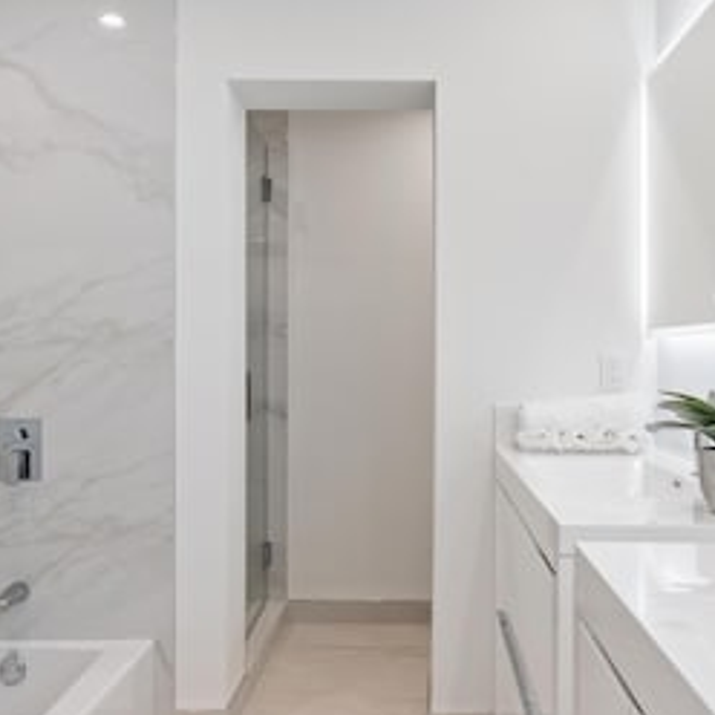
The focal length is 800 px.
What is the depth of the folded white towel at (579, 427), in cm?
246.9
